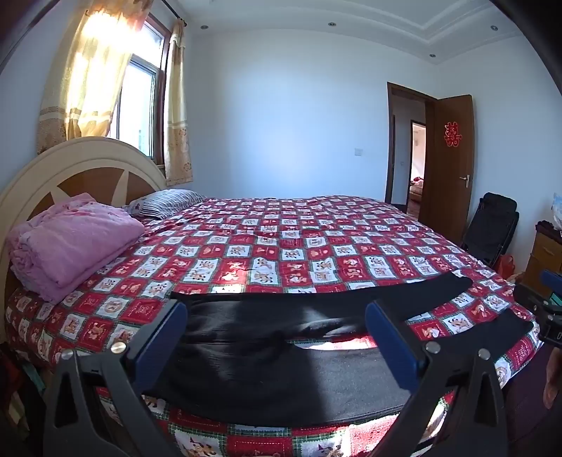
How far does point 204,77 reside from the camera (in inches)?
76.57

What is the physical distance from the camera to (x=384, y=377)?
273 millimetres

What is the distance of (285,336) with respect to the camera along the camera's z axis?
1.196 ft

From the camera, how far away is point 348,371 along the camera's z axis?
0.966 feet

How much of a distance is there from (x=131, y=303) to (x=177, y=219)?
73.5cm

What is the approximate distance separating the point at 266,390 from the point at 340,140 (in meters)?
2.59

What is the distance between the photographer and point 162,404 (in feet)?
0.73

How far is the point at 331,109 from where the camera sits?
2137 mm

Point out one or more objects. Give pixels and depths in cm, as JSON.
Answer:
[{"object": "black pants", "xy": [281, 351], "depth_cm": 33.6}, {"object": "bed", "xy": [316, 246], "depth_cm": 79.8}]

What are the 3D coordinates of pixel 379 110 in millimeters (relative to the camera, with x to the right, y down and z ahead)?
(1320, -1621, 2102)

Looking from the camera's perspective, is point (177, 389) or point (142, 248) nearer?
point (177, 389)

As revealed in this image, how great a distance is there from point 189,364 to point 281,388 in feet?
0.51

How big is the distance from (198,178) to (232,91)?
3.728ft

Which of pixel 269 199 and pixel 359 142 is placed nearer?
pixel 269 199

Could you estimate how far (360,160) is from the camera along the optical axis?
7.759ft

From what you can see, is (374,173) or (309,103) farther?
(374,173)

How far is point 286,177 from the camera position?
2.45m

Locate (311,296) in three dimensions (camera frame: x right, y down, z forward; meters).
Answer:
(0.091, 0.139, 0.512)
